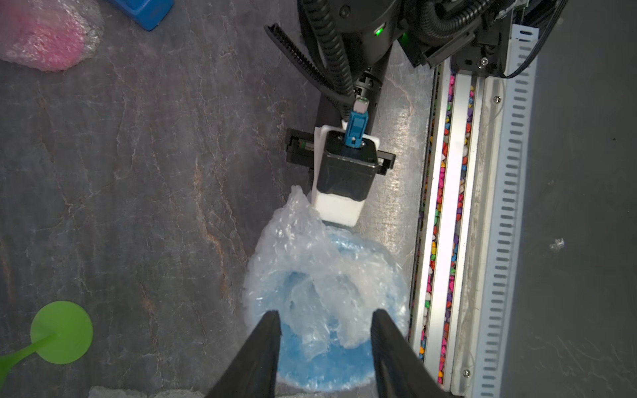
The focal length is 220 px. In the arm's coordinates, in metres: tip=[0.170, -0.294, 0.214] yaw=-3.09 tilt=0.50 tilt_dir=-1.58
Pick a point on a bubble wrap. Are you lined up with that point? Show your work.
Bubble wrap: at (302, 252)
Spot straight below the gripper: (315, 242)
Error right in the picture ≈ -0.009 m
Error up in the picture ≈ 0.022 m, ignoring height (the point only appears below the landing spot because of the viewpoint)
Picture right, in the arm's axes = (cos(yaw), sin(yaw)) = (cos(-3.09), sin(-3.09)) = (-0.999, -0.052)
Picture up, in the arm's axes = (-sin(yaw), cos(yaw)) = (0.052, -0.999)
Move = error right × picture right + error up × picture up = -0.009 × (-0.999, -0.052) + 0.022 × (0.052, -0.999) = (0.010, -0.022) m
Target = tip + move = (0.170, -0.294) + (0.010, -0.022) = (0.180, -0.316) m
Distance to move = √(0.010² + (-0.022)²) = 0.024 m
Lined up (within 0.02 m)? 0.024 ≥ 0.02, so no
